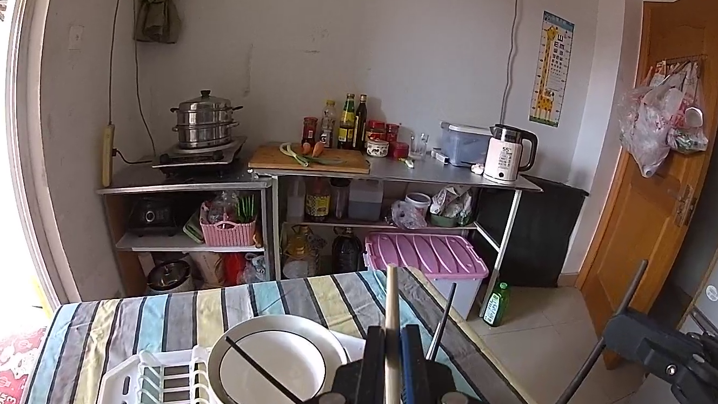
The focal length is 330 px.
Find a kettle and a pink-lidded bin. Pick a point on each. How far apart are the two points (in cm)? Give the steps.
Kettle: pixel (505, 144), depth ≈ 124.9 cm
Pink-lidded bin: pixel (445, 259), depth ≈ 151.3 cm
Offset in the image plane ≈ 51.7 cm
Depth offset = 151.3 - 124.9 = 26.4 cm
Straight-line distance = sqrt(offset in the image plane^2 + depth offset^2) = sqrt(51.7^2 + 26.4^2) = 58.1 cm
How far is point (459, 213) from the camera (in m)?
1.681
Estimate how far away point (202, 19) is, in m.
1.075
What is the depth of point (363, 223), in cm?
158.6
